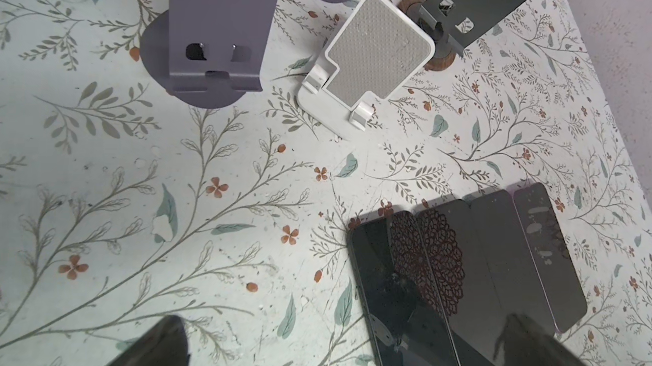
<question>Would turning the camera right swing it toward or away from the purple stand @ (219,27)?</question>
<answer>away from</answer>
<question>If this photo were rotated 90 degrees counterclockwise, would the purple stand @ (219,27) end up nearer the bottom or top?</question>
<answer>bottom</answer>
